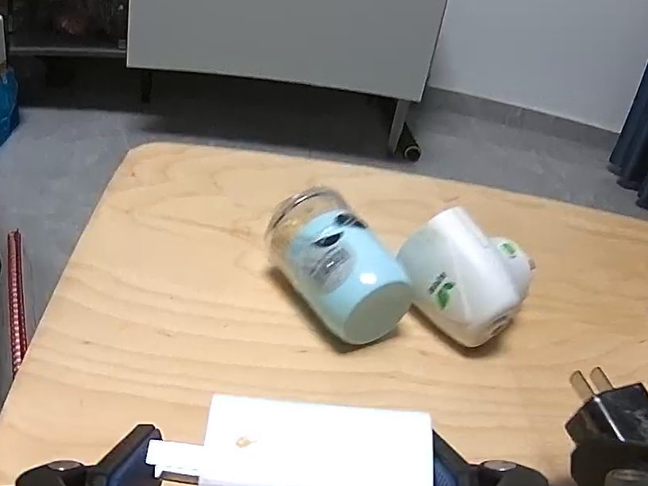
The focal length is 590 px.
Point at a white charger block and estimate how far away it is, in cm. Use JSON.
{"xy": [314, 467], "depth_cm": 11.5}
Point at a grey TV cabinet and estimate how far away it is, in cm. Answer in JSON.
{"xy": [286, 29], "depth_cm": 89.5}
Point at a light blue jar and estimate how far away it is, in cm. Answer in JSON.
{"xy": [341, 268], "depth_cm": 22.6}
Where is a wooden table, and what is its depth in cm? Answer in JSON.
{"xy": [142, 316], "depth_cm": 24.1}
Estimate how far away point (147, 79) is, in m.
1.186
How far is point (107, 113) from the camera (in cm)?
112.7
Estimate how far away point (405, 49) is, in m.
0.918
